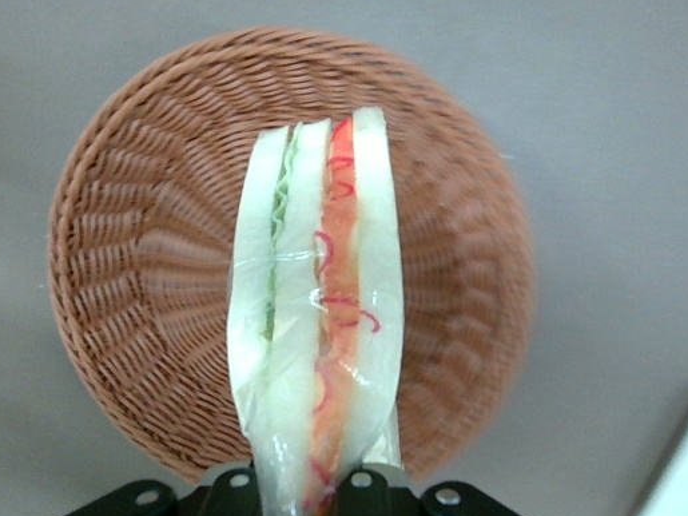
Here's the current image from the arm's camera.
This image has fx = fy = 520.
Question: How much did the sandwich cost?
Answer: Can't tell from the photo.

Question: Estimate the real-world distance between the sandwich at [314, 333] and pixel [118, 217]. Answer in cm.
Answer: 25.2 centimeters

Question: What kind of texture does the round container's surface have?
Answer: Woven

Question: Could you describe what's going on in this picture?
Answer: A clear-wrapped sandwich with white bread, a green layer and an orange-red filling is seen from above, over a round brown woven basket on a plain grey surface. Dark gripper parts show at the bottom edge, at the lower end of the sandwich.

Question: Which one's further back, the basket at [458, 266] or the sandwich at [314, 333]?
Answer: the basket

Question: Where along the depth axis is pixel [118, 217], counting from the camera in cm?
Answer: 33.9 centimeters

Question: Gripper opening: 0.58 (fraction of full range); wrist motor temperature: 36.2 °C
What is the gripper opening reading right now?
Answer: The gripper opening reads 0.58 of its full range.

